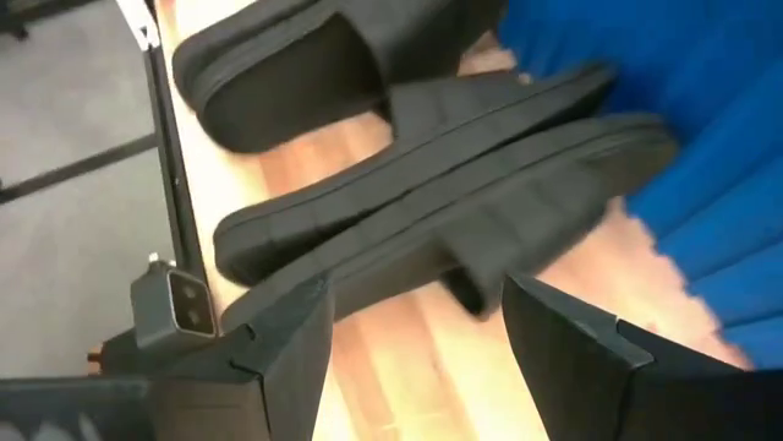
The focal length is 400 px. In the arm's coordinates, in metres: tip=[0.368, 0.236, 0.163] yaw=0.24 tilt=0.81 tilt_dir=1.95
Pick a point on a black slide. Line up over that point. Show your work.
Black slide: pixel (295, 65)
Where the gripper would land: (442, 356)
Offset right in the image ≈ -0.094 m
Offset up in the image ≈ 0.192 m
Image right, in the arm's axes = (cos(yaw), sin(yaw)) = (cos(0.24), sin(0.24)) = (0.971, 0.238)
Image up, in the arm's axes = (-sin(yaw), cos(yaw)) = (-0.238, 0.971)
Move = offset right * image right + offset up * image up = -0.094 * (0.971, 0.238) + 0.192 * (-0.238, 0.971) = (-0.137, 0.164) m
Goal = tip + move = (0.368, 0.236) + (-0.137, 0.164) = (0.231, 0.400) m
Length of the move = sqrt((-0.137)^2 + 0.164^2) = 0.214 m
Lined up before moving (within 0.02 m)? 0.214 >= 0.02, so no
